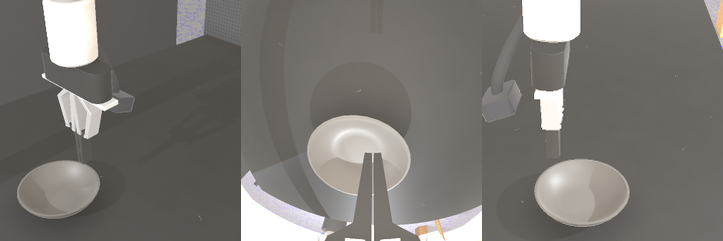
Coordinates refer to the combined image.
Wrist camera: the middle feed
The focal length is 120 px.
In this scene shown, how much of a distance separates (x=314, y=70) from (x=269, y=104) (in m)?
0.101

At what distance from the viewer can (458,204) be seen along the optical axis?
0.209 m

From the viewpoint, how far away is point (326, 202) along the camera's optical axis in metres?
0.229

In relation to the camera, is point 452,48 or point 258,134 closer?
point 452,48

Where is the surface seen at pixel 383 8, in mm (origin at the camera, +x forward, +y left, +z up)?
(93, -22, 129)

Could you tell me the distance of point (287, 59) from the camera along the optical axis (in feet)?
0.411

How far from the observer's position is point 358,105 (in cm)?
13.9

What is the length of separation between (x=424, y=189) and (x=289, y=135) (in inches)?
10.30

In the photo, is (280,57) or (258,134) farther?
(258,134)

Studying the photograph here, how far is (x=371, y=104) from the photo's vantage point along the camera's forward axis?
13.6cm

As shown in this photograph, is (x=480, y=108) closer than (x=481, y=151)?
Yes

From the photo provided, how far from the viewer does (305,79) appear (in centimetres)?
13.4

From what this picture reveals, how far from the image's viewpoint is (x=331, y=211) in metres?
0.247

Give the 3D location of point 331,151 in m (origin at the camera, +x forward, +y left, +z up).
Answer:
(0.159, 0.042, -0.043)

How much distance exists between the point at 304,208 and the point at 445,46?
47.9 cm

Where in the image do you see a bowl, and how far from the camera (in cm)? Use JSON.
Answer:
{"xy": [348, 148], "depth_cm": 15.7}

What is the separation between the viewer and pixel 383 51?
11.3cm

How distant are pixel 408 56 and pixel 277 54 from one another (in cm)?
17.3
